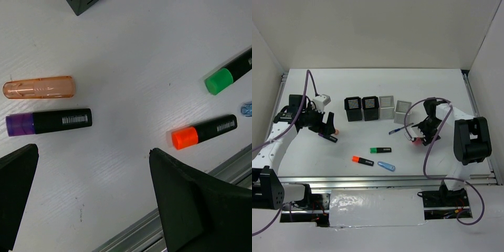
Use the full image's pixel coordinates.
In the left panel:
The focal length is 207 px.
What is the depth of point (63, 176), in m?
0.28
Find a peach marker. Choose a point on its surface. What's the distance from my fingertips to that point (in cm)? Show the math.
Where the fingertips would meet: pixel (92, 151), depth ~ 14.9 cm
Peach marker: pixel (38, 87), depth ~ 24.8 cm
Forward = object depth - fingertip depth = 24.8 - 14.9 = 9.9 cm
Right of the fingertips ~ -6.8 cm
Down from the fingertips ~ -6.5 cm
Total distance = sqrt(forward**2 + right**2 + down**2) = sqrt(9.9**2 + (-6.8)**2 + (-6.5)**2) = 13.7 cm
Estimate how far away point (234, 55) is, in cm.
30.3
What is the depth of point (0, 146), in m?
0.26
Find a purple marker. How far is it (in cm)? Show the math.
Pixel: (48, 121)
Edges: (6, 126), (91, 117)
Size in pixels = sqrt((91 - 6)**2 + (126 - 117)**2) = 85 px
Physical size ~ 10.3 cm
Depth = focal length * physical size / size in pixels = 207 * 10.3 / 85 = 25.1 cm
